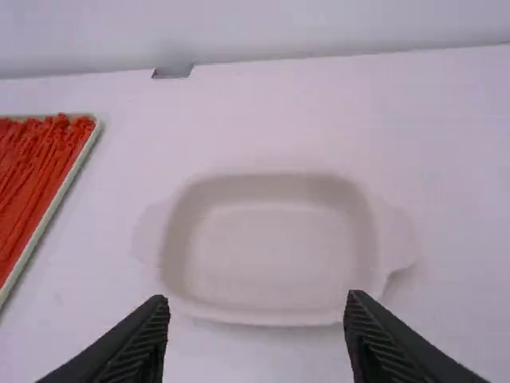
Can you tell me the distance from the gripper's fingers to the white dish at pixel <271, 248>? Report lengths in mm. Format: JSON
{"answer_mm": 205}
